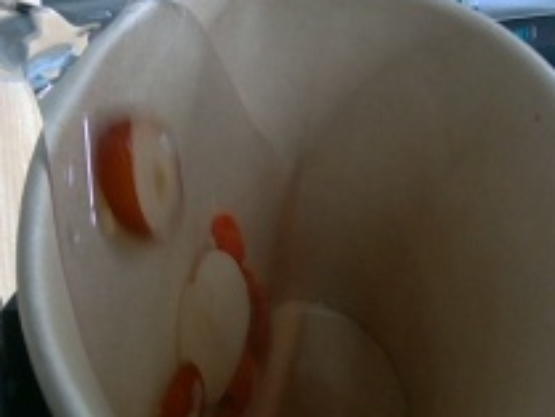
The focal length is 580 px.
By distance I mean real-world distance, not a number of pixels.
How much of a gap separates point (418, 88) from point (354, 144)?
0.086 feet

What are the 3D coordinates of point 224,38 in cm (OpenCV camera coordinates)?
(-1.0, -3.2, 11.0)

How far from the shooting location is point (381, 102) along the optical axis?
127 mm

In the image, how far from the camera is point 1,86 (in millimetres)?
430

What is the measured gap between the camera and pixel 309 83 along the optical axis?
5.07 inches

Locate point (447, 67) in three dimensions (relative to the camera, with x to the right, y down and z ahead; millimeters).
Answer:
(31, -26, 110)

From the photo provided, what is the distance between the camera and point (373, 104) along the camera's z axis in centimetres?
12.9

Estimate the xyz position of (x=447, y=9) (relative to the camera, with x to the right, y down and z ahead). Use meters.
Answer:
(0.029, -0.034, 0.101)

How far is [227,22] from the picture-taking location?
0.352ft

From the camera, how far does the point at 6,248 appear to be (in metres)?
0.43

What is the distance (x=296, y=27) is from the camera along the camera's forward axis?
0.12 metres

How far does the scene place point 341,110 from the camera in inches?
5.28

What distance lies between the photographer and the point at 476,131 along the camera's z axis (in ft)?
0.36
